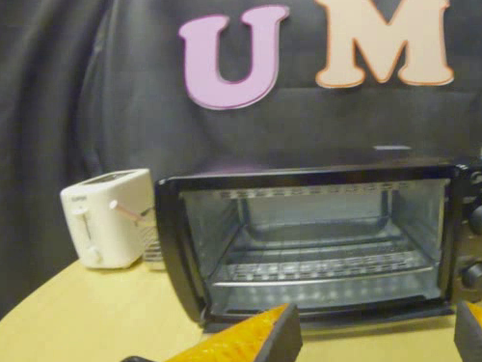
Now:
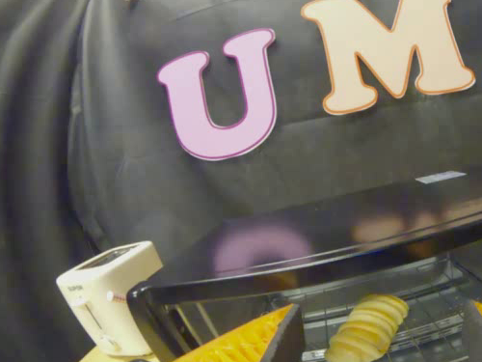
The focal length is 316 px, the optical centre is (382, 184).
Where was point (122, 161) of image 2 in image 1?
[131, 101]
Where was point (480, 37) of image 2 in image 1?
[467, 42]
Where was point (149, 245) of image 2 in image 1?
[146, 172]
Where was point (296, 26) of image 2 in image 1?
[308, 7]
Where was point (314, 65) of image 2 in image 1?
[316, 43]
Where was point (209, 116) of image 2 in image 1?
[218, 71]
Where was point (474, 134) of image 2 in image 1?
[440, 125]
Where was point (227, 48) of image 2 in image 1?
[244, 17]
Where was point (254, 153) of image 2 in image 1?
[249, 108]
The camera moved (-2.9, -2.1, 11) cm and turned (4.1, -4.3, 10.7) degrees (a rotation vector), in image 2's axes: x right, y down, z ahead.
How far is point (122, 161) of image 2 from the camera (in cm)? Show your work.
Same point in image 1: (131, 101)
Lens distortion: too large to triangulate
Depth ≈ 58.0 cm
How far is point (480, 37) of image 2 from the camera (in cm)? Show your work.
Same point in image 1: (467, 42)
Lens distortion: too large to triangulate
Depth ≈ 65.7 cm
